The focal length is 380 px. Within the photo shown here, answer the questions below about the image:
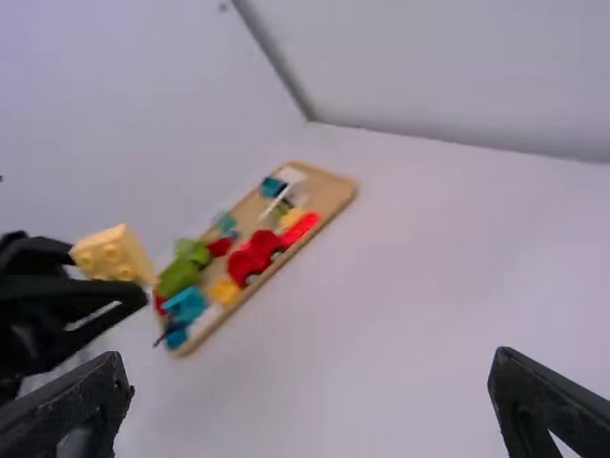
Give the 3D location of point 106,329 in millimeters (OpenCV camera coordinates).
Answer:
(-127, 61, 236)

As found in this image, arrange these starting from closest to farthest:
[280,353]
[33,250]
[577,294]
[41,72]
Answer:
[33,250] → [577,294] → [280,353] → [41,72]

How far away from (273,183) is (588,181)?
1.607 ft

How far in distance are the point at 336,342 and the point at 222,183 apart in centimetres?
56.1

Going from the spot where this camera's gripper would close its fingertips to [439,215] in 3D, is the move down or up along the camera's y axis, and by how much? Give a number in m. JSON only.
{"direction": "up", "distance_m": 0.057}

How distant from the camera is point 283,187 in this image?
64.7 centimetres

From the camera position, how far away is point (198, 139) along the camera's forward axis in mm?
809

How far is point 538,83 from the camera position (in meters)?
0.397

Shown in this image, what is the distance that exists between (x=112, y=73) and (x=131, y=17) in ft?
0.356

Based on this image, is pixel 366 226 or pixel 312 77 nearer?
pixel 366 226

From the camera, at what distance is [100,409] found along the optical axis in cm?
8.4

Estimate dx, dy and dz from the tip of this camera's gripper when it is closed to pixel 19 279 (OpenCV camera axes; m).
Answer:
(-0.163, -0.009, 0.114)

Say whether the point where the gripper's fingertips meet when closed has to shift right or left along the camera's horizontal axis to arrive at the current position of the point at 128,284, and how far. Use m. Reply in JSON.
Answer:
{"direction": "left", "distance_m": 0.109}

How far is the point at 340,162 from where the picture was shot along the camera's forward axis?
680 millimetres

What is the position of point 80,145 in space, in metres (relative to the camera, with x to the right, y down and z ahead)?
(-0.430, -0.167, 0.706)

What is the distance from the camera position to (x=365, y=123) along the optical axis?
744 mm

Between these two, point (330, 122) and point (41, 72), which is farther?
point (330, 122)

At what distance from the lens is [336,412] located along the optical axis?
1.130 feet

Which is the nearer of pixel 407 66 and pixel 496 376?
pixel 496 376

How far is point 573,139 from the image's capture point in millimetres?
412

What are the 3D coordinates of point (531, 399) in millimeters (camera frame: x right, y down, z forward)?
(47, 34, 77)

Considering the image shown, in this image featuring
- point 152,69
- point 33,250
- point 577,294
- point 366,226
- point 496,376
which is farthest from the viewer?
point 152,69

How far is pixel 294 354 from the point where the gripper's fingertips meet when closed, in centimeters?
34.3

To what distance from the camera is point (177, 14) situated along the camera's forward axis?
727mm

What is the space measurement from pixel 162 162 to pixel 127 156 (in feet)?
0.224

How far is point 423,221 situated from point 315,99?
489 mm

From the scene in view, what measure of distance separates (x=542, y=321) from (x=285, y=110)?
2.406ft
